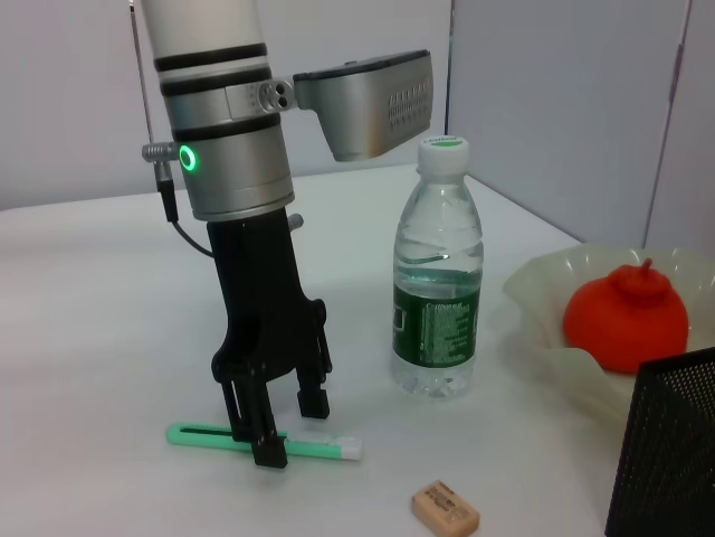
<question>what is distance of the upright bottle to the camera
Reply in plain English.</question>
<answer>Somewhere near 43.2 centimeters.</answer>
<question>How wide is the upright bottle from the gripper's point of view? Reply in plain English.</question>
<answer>The upright bottle: about 5.8 centimeters.</answer>
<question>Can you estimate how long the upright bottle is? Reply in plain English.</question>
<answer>I make the upright bottle about 17.8 centimeters.</answer>
